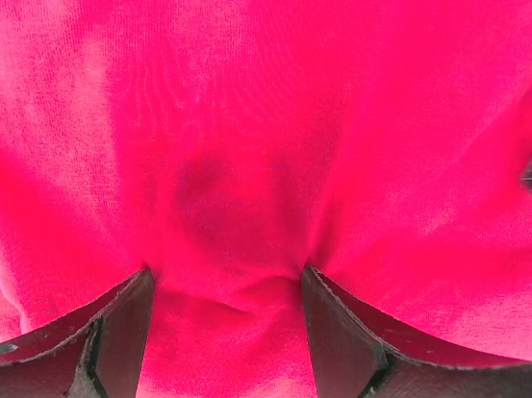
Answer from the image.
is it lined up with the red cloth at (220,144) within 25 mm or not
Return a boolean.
False
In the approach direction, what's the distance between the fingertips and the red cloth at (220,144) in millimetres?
16
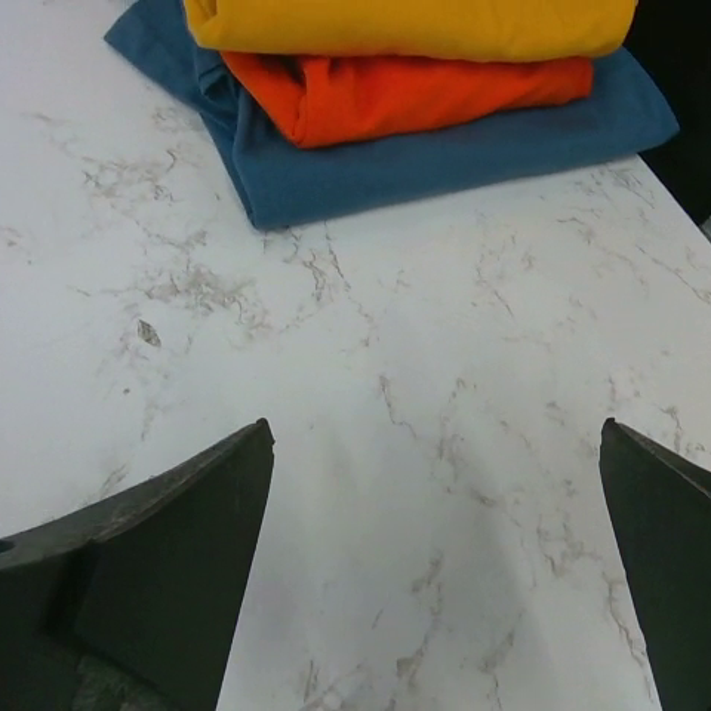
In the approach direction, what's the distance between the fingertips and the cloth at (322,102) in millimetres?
148
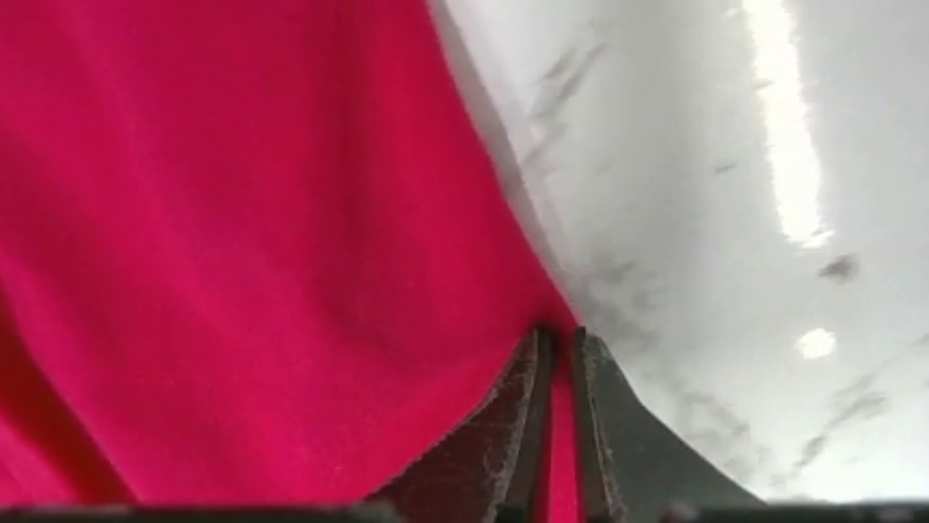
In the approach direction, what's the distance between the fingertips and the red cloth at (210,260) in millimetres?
10
